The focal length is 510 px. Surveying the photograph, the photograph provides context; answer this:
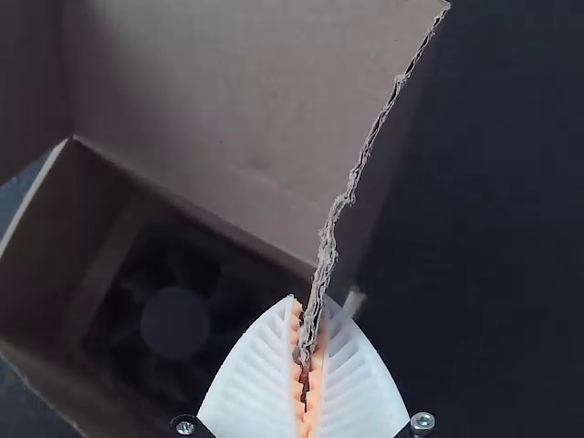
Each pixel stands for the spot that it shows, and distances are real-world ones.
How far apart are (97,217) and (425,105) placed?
0.732ft

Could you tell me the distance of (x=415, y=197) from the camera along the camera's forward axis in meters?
0.299

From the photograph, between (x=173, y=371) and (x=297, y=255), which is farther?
(x=173, y=371)

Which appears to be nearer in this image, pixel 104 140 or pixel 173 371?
pixel 104 140

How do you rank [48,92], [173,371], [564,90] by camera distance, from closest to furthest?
[48,92]
[173,371]
[564,90]

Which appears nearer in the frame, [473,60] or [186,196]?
[186,196]

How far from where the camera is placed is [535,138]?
0.971 ft

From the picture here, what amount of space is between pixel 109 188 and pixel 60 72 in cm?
9.7

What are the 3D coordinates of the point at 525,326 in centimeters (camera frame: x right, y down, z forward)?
(13.7, 5.8, 27.1)

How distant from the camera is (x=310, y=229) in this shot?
20.7 cm

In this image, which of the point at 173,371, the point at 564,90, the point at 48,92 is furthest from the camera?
the point at 564,90

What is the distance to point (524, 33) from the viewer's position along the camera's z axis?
31.5cm

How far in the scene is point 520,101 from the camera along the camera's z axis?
303 mm

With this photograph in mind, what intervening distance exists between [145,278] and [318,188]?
0.135 meters

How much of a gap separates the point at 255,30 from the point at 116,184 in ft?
0.556

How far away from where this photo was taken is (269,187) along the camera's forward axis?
20.4cm

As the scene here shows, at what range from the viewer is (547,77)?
0.999 ft

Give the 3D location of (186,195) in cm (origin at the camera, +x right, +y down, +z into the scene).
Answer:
(-5.2, -1.6, 22.8)

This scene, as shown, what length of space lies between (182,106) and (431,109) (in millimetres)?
176

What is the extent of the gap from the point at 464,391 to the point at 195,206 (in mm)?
184

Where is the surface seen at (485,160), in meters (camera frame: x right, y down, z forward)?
(0.119, -0.044, 0.298)

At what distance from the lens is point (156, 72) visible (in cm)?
19.6

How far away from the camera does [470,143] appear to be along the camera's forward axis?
0.302 m
